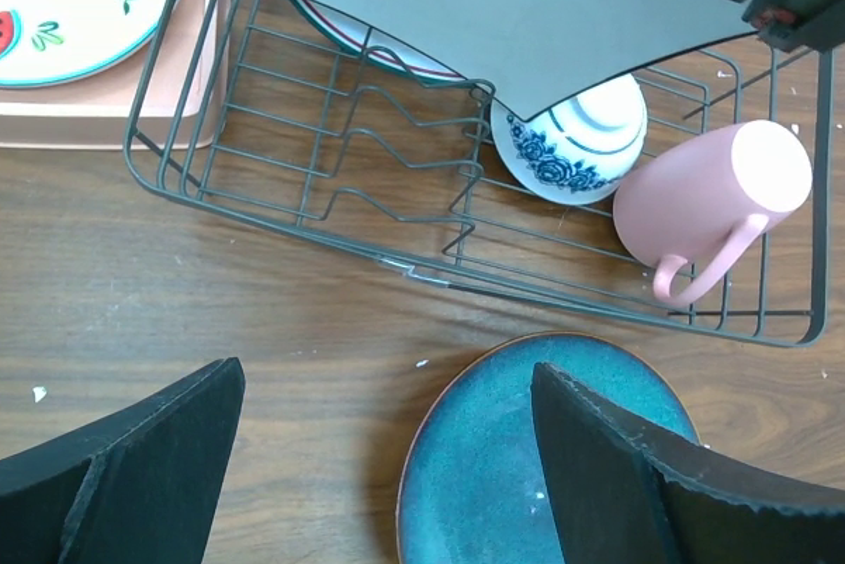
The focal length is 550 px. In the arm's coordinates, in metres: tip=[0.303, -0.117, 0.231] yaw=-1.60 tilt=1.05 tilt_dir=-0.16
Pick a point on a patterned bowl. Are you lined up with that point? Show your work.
Patterned bowl: pixel (572, 152)
Going straight down, the gripper lands at: (319, 385)
Offset right in the image ≈ 0.157 m
Offset up in the image ≈ 0.152 m
Image right, in the arm's axes = (cos(yaw), sin(yaw)) = (cos(-1.60), sin(-1.60)) = (-0.029, -1.000)
Image up, in the arm's axes = (-sin(yaw), cos(yaw)) = (1.000, -0.029)
Move = offset right × image right + offset up × image up = 0.157 × (-0.029, -1.000) + 0.152 × (1.000, -0.029) = (0.147, -0.161) m
New position = tip + move = (0.303, -0.117) + (0.147, -0.161) = (0.450, -0.278) m
Length of the move = √(0.147² + (-0.161)²) = 0.218 m
Lined up (within 0.02 m)? 0.218 ≥ 0.02, so no
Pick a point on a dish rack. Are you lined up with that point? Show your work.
Dish rack: pixel (416, 196)
Going straight down, the gripper lands at: (319, 385)
Offset right in the image ≈ 0.066 m
Offset up in the image ≈ 0.136 m
Image right, in the arm's axes = (cos(yaw), sin(yaw)) = (cos(-1.60), sin(-1.60)) = (-0.029, -1.000)
Image up, in the arm's axes = (-sin(yaw), cos(yaw)) = (1.000, -0.029)
Move = offset right × image right + offset up × image up = 0.066 × (-0.029, -1.000) + 0.136 × (1.000, -0.029) = (0.134, -0.070) m
New position = tip + move = (0.303, -0.117) + (0.134, -0.070) = (0.437, -0.187) m
Length of the move = √(0.134² + (-0.070)²) = 0.151 m
Lined up (within 0.02 m)? 0.151 ≥ 0.02, so no
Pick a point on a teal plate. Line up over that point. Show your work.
Teal plate: pixel (477, 532)
Going straight down, the gripper lands at: (319, 385)
Offset right in the image ≈ 0.096 m
Offset up in the image ≈ -0.088 m
Image right, in the arm's axes = (cos(yaw), sin(yaw)) = (cos(-1.60), sin(-1.60)) = (-0.029, -1.000)
Image up, in the arm's axes = (-sin(yaw), cos(yaw)) = (1.000, -0.029)
Move = offset right × image right + offset up × image up = 0.096 × (-0.029, -1.000) + (-0.088) × (1.000, -0.029) = (-0.091, -0.093) m
New position = tip + move = (0.303, -0.117) + (-0.091, -0.093) = (0.212, -0.210) m
Length of the move = √((-0.091)² + (-0.093)²) = 0.130 m
Lined up before moving (within 0.02 m)? 0.130 ≥ 0.02, so no
